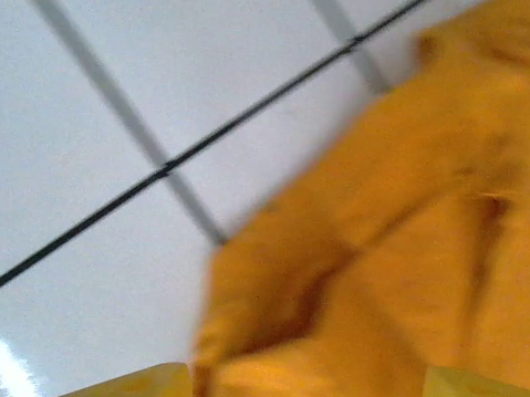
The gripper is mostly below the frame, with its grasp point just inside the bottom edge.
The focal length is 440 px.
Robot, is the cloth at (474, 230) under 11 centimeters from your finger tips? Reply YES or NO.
NO
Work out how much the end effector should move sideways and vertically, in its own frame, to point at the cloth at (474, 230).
7.9 centimeters right, 2.0 centimeters down
